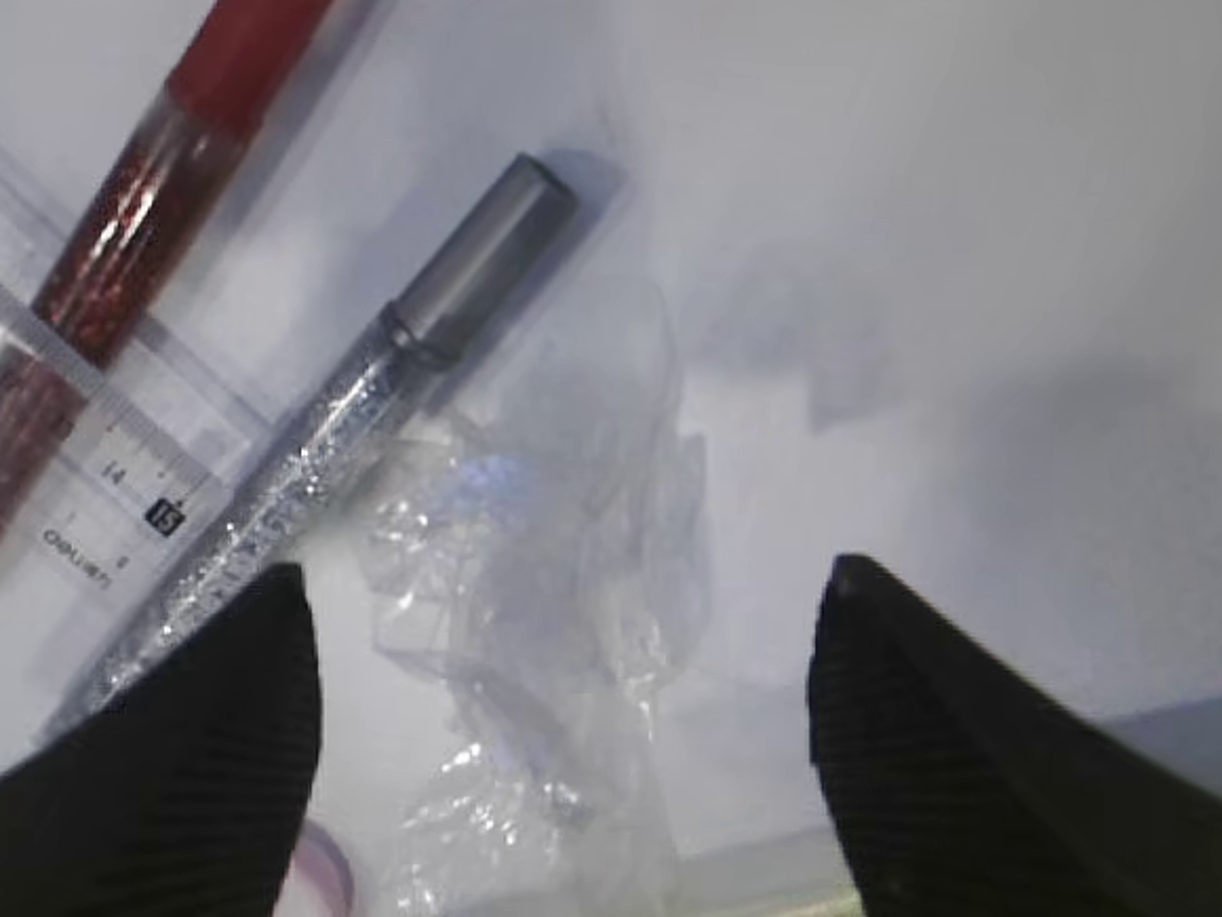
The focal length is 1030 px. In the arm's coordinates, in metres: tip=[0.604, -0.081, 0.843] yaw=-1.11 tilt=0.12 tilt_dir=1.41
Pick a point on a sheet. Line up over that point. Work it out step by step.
Sheet: at (525, 540)
Where the gripper would land: (582, 426)
Gap right in the image ≈ -0.009 m
Gap up in the image ≈ -0.021 m
Image right, in the arm's axes = (cos(yaw), sin(yaw)) = (cos(-1.11), sin(-1.11)) = (0.445, -0.896)
Image up, in the arm's axes = (-sin(yaw), cos(yaw)) = (0.896, 0.445)
Move = gap right × image right + gap up × image up = -0.009 × (0.445, -0.896) + (-0.021) × (0.896, 0.445) = (-0.023, -0.001) m
Target = tip + move = (0.604, -0.081) + (-0.023, -0.001) = (0.581, -0.082) m
Distance to move = √((-0.023)² + (-0.001)²) = 0.023 m
Lined up already (within 0.02 m)? 0.023 ≥ 0.02, so no
